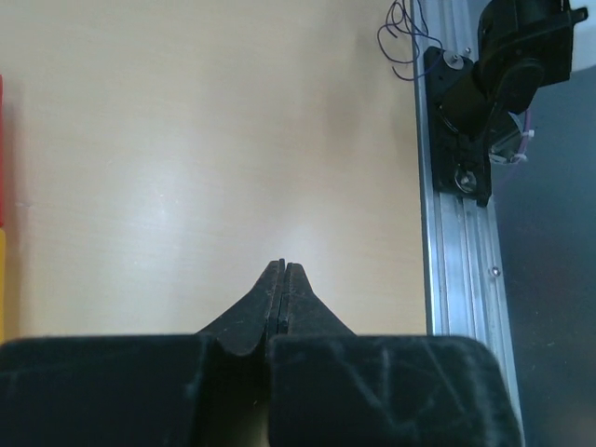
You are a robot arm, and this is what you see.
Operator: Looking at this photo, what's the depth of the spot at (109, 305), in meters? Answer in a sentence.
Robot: The distance between the lens and the spot at (109, 305) is 0.257 m.
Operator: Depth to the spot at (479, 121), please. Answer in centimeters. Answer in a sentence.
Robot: From the viewpoint of this photo, the spot at (479, 121) is 37.9 cm away.
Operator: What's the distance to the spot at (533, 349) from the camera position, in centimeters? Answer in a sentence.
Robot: Looking through the camera, the spot at (533, 349) is about 35.8 cm away.
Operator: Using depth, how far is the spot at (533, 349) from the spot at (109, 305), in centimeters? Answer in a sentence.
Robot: The vector from the spot at (533, 349) to the spot at (109, 305) has a length of 38.6 cm.
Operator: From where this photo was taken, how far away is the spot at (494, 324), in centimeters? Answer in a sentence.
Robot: The spot at (494, 324) has a depth from the camera of 35.2 cm.
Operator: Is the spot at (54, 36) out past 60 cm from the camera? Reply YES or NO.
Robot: NO
